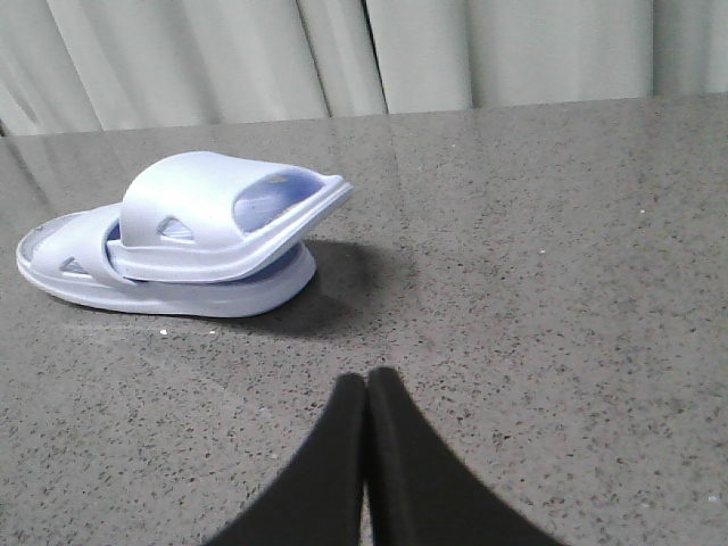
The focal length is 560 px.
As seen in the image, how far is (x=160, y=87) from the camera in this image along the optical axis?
2.392ft

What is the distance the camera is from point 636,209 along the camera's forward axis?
1.217 ft

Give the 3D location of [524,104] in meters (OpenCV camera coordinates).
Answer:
(0.159, -0.160, 0.569)

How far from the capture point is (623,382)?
0.258m

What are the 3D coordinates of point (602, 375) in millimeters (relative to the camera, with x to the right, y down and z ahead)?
(110, 54, 263)

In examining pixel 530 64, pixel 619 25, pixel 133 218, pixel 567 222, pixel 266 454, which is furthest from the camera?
pixel 530 64

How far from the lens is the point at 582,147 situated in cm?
46.0

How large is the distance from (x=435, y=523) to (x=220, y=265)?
25.6 cm

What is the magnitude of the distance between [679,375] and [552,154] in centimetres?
25.1

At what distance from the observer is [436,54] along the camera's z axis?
0.561 meters

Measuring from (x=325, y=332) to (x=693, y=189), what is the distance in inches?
10.36

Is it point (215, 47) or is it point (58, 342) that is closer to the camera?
point (58, 342)

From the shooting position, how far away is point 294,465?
7.9 cm

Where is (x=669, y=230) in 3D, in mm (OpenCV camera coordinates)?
(185, -19, 345)

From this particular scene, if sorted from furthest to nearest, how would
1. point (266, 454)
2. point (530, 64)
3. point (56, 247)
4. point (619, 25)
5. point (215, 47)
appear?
1. point (215, 47)
2. point (530, 64)
3. point (619, 25)
4. point (56, 247)
5. point (266, 454)

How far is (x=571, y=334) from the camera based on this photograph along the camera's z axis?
289 mm

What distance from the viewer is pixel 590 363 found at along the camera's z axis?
10.68 inches

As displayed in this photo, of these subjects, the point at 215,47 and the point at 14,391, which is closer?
the point at 14,391

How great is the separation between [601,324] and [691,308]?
45mm

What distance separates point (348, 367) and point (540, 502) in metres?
0.120

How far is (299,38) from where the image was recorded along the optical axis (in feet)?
2.020

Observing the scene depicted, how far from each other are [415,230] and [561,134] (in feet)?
0.588
